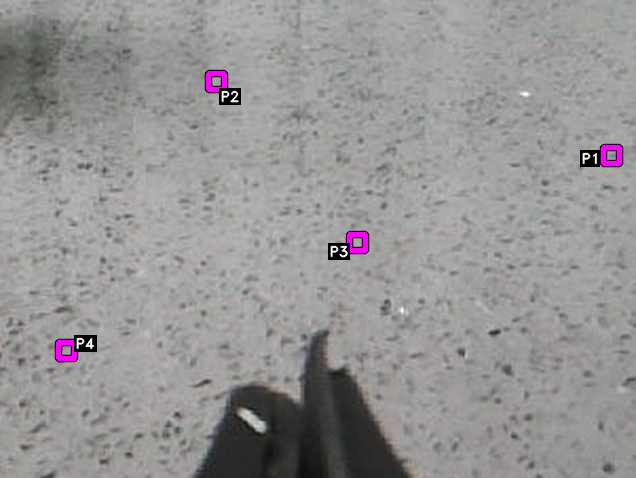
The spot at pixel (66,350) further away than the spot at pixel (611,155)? no
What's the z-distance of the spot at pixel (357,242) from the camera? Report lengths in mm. around 248 millimetres
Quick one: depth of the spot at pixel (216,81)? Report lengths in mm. around 316 millimetres
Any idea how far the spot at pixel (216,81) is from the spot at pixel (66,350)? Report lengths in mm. around 124 millimetres
